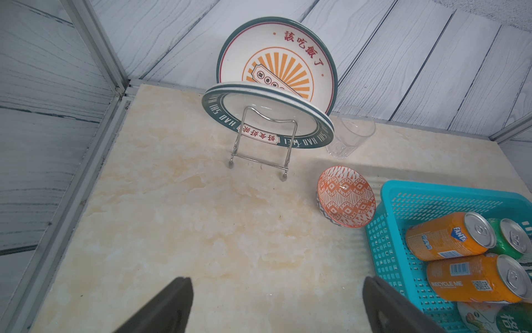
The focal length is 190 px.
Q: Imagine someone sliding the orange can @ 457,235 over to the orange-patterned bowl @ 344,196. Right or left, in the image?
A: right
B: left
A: B: left
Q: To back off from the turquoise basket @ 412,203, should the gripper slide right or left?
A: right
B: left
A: B: left
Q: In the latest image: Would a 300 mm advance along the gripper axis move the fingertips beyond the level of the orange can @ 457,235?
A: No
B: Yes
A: B: Yes
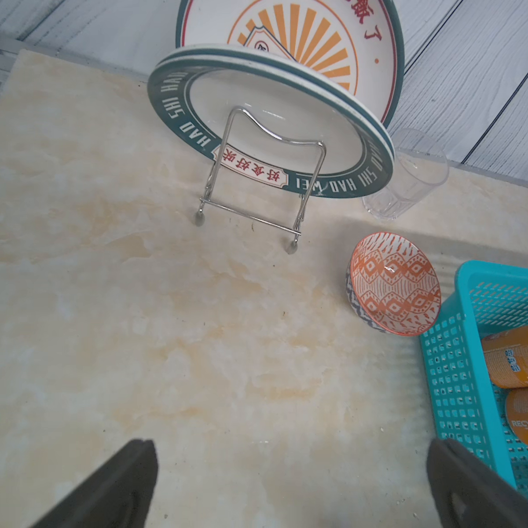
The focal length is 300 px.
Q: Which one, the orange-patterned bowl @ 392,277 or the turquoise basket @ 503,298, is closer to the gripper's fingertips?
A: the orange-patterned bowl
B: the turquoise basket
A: A: the orange-patterned bowl
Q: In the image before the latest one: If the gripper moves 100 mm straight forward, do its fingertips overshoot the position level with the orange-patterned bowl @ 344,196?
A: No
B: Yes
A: A: No
